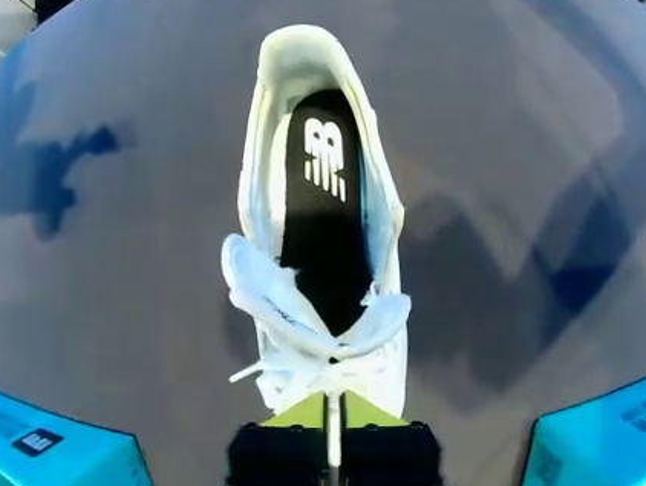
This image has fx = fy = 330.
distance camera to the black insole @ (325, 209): 8.2 inches
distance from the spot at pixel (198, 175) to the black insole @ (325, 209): 5.1 inches
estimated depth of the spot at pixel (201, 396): 9.9 inches
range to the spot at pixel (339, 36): 10.4 inches
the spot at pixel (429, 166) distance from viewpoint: 9.9 inches
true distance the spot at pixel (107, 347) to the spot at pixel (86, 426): 4.6 inches
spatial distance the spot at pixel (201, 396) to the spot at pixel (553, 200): 14.5 inches
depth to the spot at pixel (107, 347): 10.3 inches
